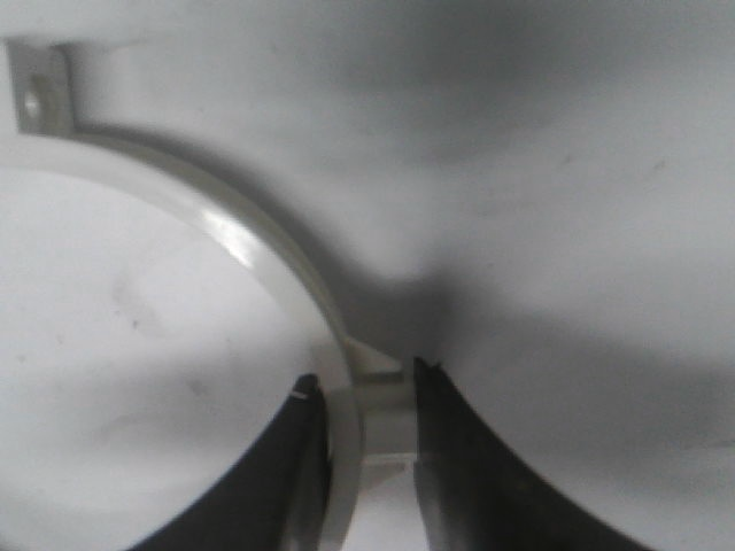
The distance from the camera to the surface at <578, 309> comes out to 5 inches.
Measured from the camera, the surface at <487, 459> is 3 inches away.
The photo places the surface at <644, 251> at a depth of 5 inches.
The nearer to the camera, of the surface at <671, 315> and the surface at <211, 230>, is the surface at <211, 230>.
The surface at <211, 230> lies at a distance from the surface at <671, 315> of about 4 inches.
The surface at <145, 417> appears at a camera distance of 5 inches.
